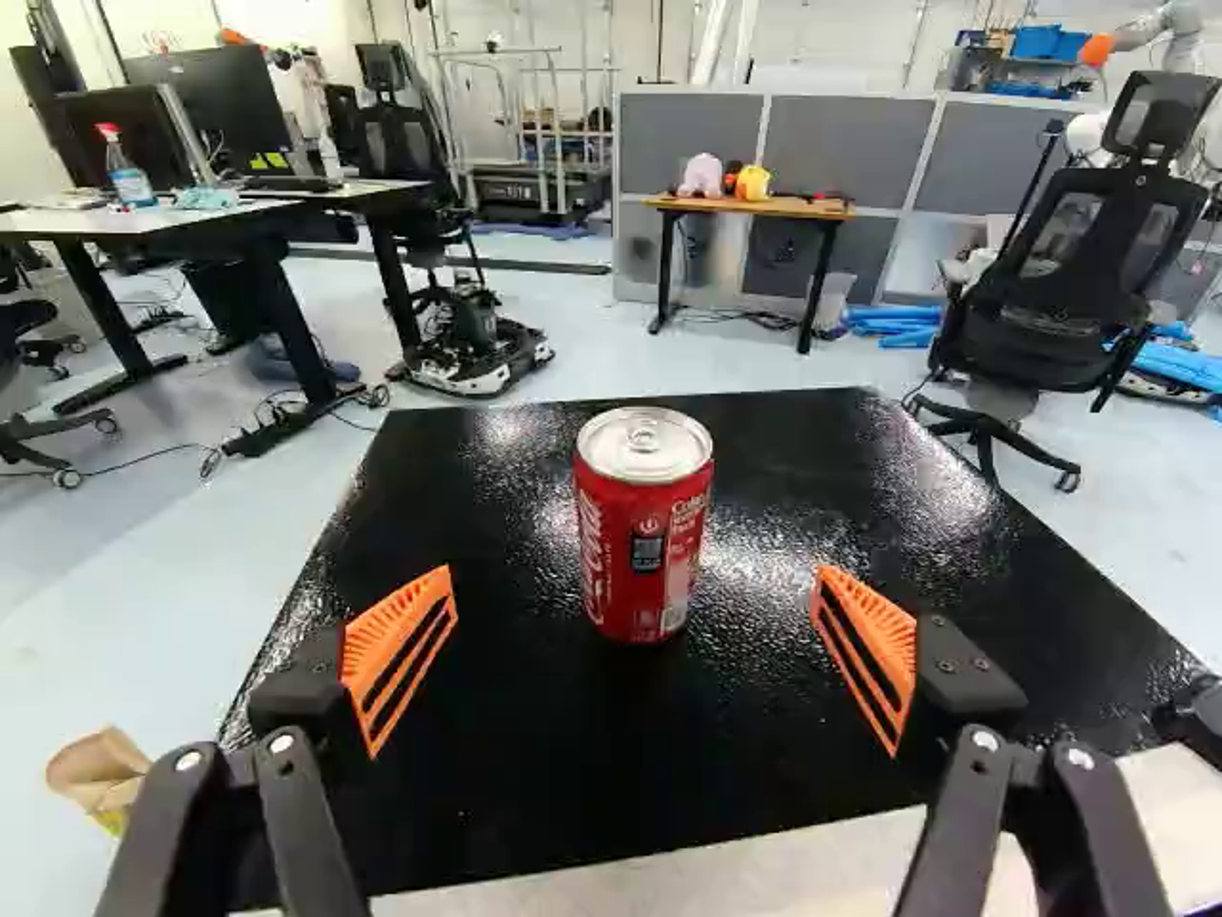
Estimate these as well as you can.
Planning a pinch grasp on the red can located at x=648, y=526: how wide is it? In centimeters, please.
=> 5.3 cm or so.
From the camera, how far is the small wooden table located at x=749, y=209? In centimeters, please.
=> It's about 218.8 cm away.
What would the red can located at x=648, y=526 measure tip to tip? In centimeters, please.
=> Roughly 11.5 cm at its longest.
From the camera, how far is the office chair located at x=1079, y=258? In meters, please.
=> About 1.225 m from the camera.
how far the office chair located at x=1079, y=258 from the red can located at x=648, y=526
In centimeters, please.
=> Somewhere around 173.1 cm.
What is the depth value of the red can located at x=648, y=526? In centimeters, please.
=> It's 18.2 cm away.
